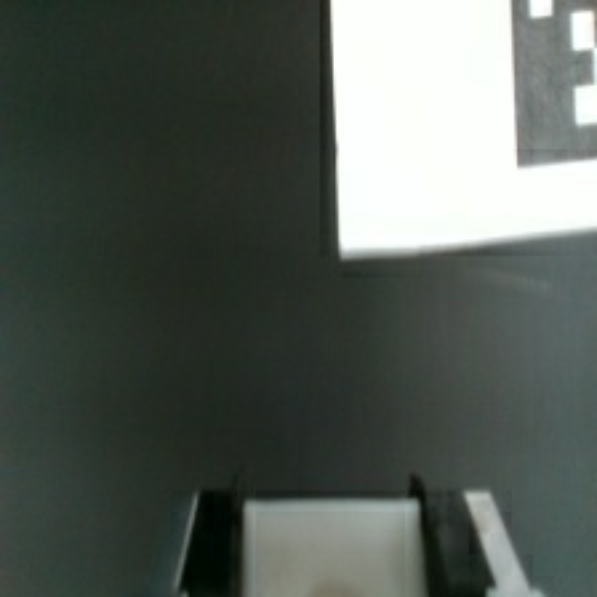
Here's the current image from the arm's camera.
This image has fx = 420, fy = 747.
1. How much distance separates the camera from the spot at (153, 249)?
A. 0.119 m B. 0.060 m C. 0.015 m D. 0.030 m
A.
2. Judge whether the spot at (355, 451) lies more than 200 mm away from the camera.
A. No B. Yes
A.
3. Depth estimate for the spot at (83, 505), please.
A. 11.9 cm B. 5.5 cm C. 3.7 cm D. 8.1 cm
A.
